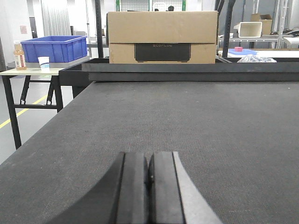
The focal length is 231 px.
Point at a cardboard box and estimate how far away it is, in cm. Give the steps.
Location: (162, 37)
Edge pixels: (108, 37), (216, 37)
Size in the image = 216 - 108 = 108 px
True size ≈ 46.5 cm
Depth = focal length · true size / size in the image = 231 · 46.5 / 108 = 99.5 cm
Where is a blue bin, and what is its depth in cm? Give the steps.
Location: (52, 48)
Edge pixels: (23, 51), (86, 48)
Size in the image = √((86 - 23)² + (51 - 48)²) = 63 px
True size ≈ 44.9 cm
Depth = focal length · true size / size in the image = 231 · 44.9 / 63 = 164.6 cm
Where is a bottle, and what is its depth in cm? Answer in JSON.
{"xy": [19, 55], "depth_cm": 152.5}
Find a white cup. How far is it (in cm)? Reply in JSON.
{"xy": [43, 63], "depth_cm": 151.0}
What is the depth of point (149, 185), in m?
0.089
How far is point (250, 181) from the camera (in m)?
0.346
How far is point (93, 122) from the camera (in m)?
0.590
